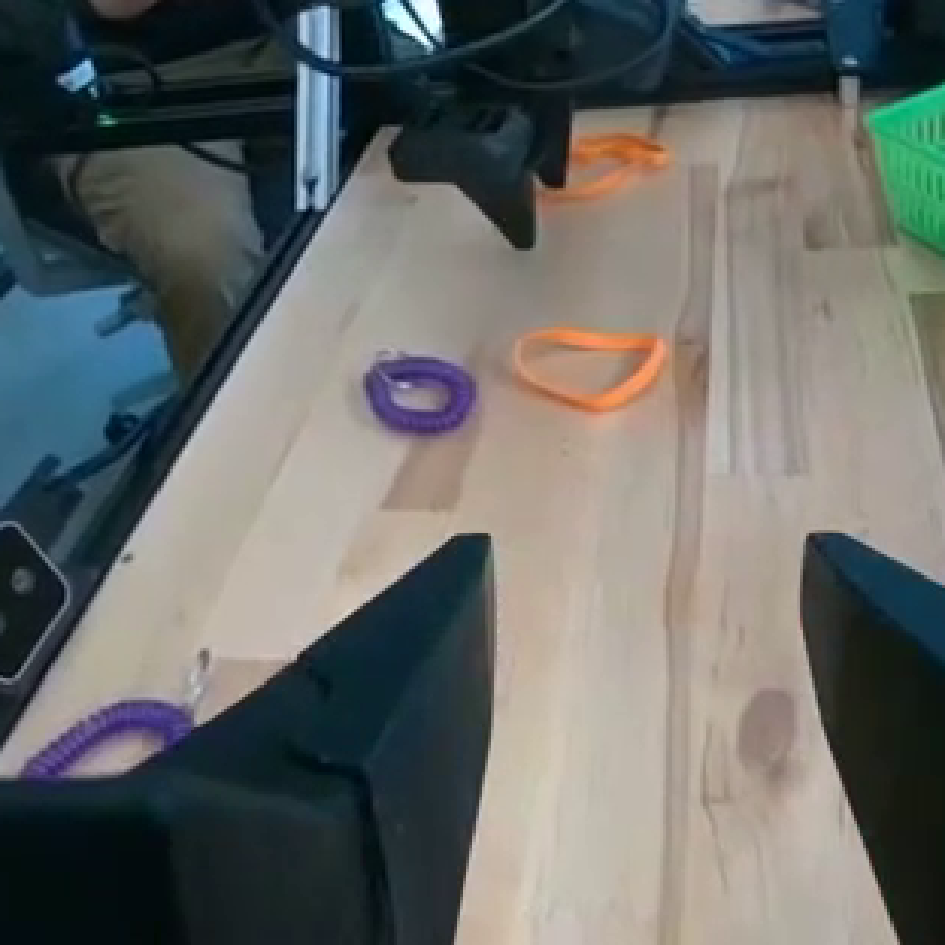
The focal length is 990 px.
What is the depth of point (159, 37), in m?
1.221
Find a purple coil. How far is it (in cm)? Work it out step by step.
Location: (395, 374)
Edge pixels: (368, 396), (474, 396)
Size in the image = 474 - 368 = 106 px
True size ~ 4.8 cm
Depth = focal length * true size / size in the image = 990 * 4.8 / 106 = 44.8 cm
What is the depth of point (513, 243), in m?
0.500
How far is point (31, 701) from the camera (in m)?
0.333
